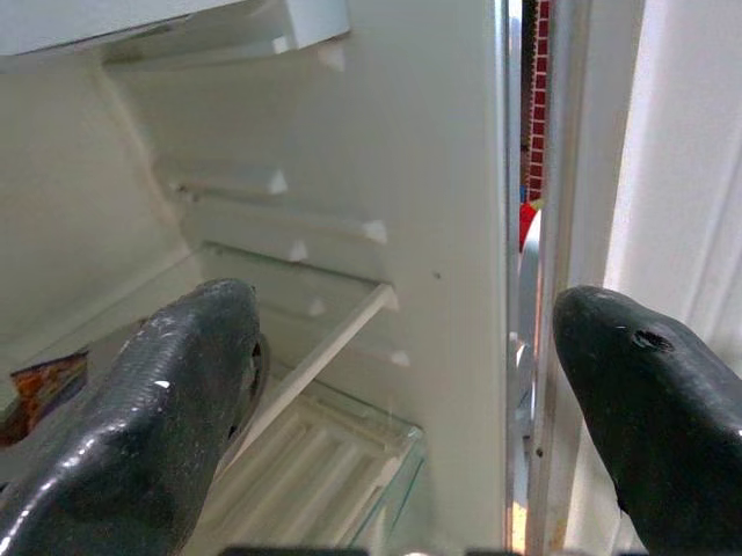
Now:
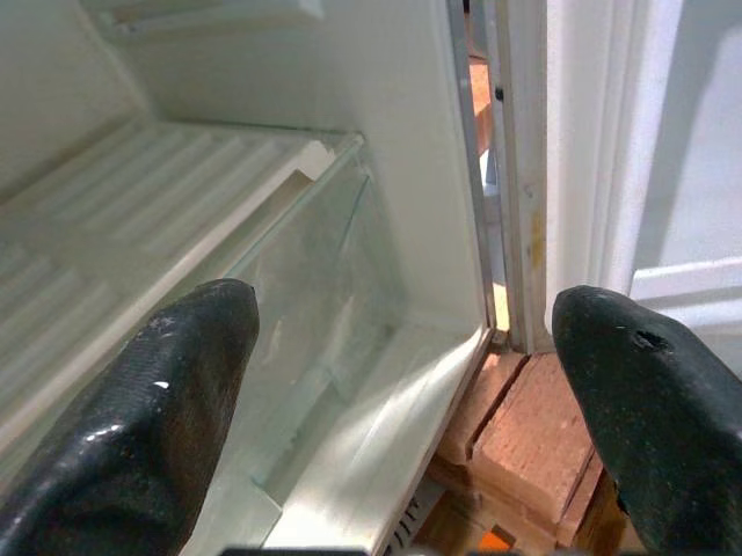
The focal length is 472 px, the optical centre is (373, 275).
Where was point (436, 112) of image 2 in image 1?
[485, 444]
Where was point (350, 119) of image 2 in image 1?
[414, 424]
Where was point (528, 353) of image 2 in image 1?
out of view
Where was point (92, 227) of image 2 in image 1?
[209, 518]
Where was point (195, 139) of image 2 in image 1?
[286, 420]
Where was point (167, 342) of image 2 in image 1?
on the gripper
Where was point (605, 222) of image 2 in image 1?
out of view
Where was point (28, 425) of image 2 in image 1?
out of view
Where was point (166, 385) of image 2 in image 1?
on the gripper
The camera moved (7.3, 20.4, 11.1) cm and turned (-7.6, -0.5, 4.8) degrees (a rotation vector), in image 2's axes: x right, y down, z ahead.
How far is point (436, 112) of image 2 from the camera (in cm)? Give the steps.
Match in image 1: (485, 444)
Lens distortion: small
With the camera's turn undone = (485, 444) rotated by (7.6, 0.5, -4.8) degrees = (496, 367)
Shift in y = 367 − 112 = 255 px
Pixels from centre = 367 − 275 = 92 px
Depth = (focal length × move down − pixels from centre × move ahead) ÷ shift = (472 × 20.4 − 92 × 11.1) ÷ 255 = (9628.8 − 1021.2) ÷ 255 = 8607.6 ÷ 255 = 33.8 cm
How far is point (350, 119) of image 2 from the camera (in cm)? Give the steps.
Match in image 1: (414, 424)
Lens distortion: small
With the camera's turn undone = (414, 424) rotated by (7.6, 0.5, -4.8) degrees = (426, 354)
Shift in y = 354 − 119 = 235 px
Pixels from centre = 354 − 275 = 79 px
Depth = (focal length × move down − pixels from centre × move ahead) ÷ shift = (472 × 20.4 − 79 × 11.1) ÷ 235 = (9628.8 − 876.9) ÷ 235 = 8751.9 ÷ 235 = 37.2 cm
